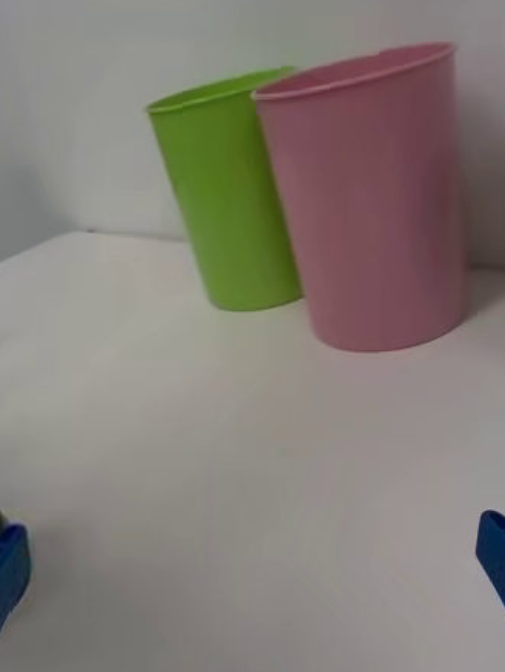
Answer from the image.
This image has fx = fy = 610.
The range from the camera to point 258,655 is 29.4 cm.
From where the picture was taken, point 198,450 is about 46.2 cm away.
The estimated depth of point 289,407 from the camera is 48.5 cm.
